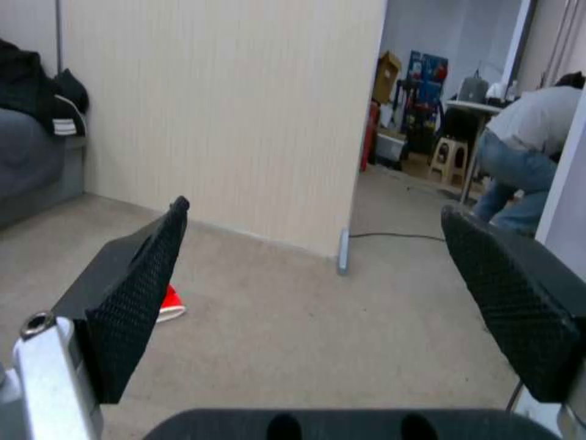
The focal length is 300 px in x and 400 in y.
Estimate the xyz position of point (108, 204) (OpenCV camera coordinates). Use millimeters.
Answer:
(-822, -54, 1317)

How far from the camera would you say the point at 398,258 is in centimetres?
145.8

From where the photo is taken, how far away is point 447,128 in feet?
13.870

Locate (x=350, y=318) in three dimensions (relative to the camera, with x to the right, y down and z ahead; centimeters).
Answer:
(17.6, 23.5, 96.3)

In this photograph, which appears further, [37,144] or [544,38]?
[544,38]

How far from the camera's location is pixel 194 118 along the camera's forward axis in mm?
1252

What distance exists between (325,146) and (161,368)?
855 mm

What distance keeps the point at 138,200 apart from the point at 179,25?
1.934 feet

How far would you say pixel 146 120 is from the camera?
1.268 meters

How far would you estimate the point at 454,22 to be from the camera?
5.663 metres

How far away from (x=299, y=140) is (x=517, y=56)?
17.597 feet

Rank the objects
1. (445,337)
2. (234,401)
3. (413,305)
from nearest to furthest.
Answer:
(234,401)
(445,337)
(413,305)

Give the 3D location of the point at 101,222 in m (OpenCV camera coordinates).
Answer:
(-0.765, 0.004, 1.176)

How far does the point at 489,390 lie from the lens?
2.658 feet

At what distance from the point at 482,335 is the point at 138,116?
1.466m

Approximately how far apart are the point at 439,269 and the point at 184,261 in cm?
114.8

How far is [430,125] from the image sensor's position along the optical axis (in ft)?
18.410

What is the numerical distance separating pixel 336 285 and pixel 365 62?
652mm

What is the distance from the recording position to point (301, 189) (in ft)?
4.209

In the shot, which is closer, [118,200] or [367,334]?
[367,334]

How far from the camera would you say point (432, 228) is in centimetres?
200.8

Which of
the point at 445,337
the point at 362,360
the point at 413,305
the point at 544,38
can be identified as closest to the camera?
the point at 362,360

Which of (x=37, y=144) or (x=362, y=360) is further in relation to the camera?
(x=37, y=144)
